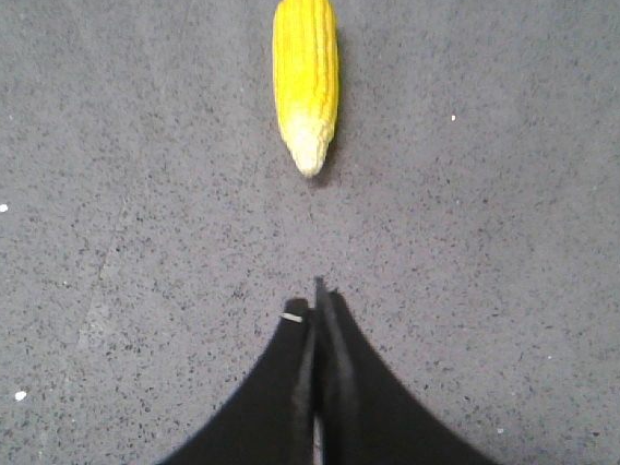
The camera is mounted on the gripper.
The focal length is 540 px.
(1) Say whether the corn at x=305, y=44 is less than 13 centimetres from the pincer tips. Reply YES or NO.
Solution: NO
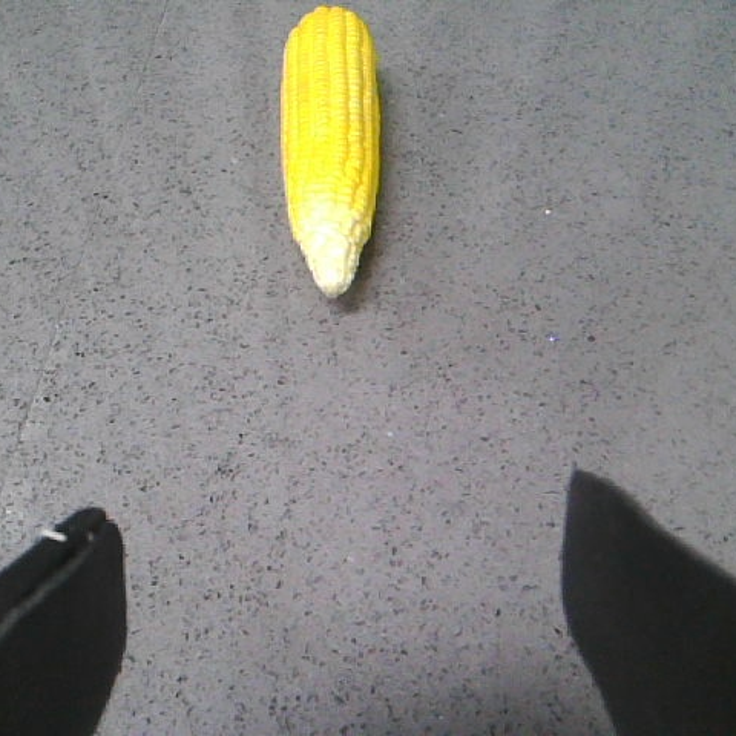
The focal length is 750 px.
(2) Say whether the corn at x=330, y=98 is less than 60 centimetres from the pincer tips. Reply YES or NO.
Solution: YES
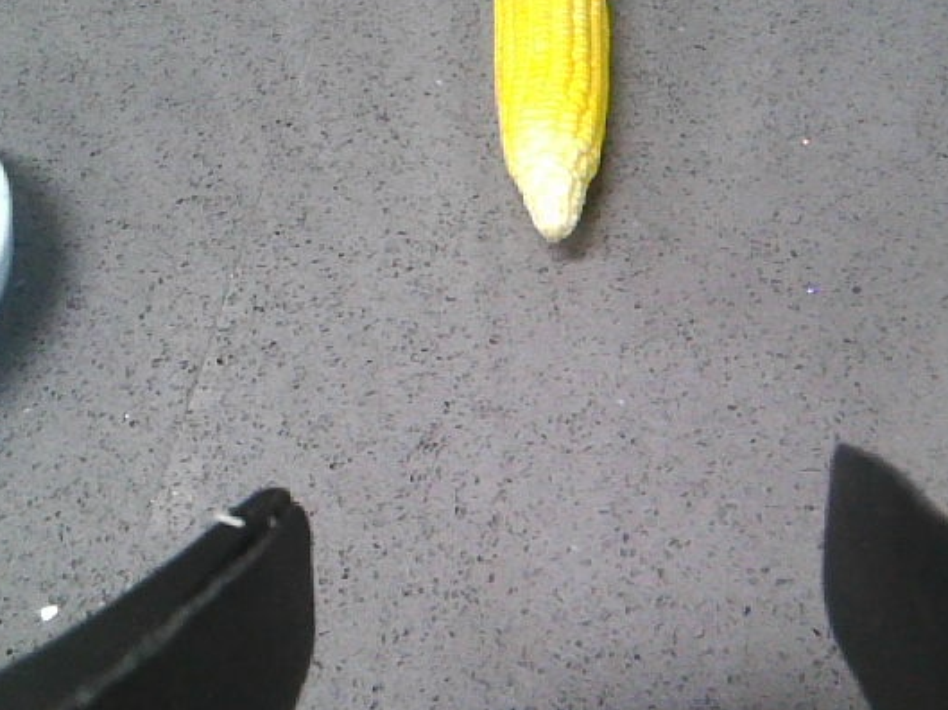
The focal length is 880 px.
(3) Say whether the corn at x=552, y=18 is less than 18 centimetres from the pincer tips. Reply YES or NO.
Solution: NO
